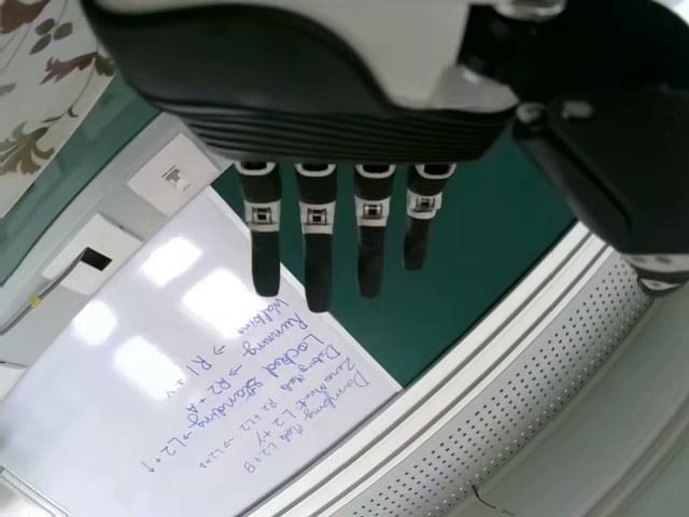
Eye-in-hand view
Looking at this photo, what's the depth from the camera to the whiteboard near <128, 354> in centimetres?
It's about 58.9 centimeters away.

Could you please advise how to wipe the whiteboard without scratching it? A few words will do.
Gently, with a soft, clean cloth.

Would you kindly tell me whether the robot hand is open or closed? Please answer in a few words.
Open, with its fingers extended.

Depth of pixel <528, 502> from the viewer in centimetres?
Looks like 80.4 centimeters.

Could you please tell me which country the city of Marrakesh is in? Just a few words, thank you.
It is in Morocco.

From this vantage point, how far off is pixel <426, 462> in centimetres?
82.1 centimeters, roughly.

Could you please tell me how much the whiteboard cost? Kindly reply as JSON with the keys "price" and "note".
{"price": null, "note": "The price can't be told from the photo."}

